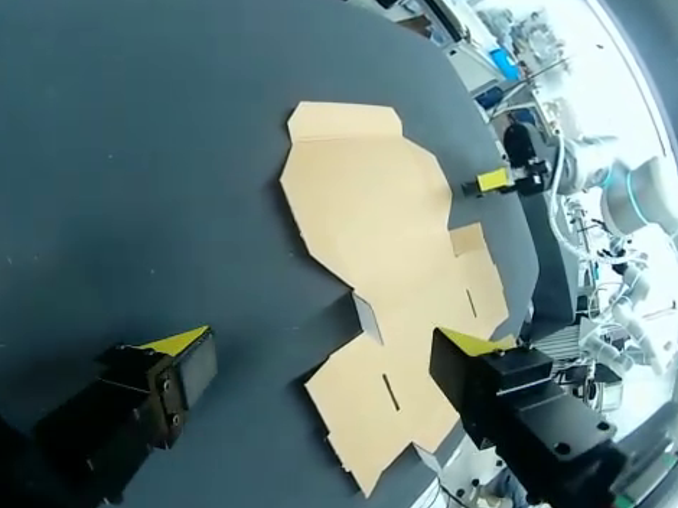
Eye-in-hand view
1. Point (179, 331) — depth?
Approx. 168 millimetres
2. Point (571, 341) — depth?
Approx. 1477 millimetres
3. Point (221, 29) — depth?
Approx. 234 millimetres
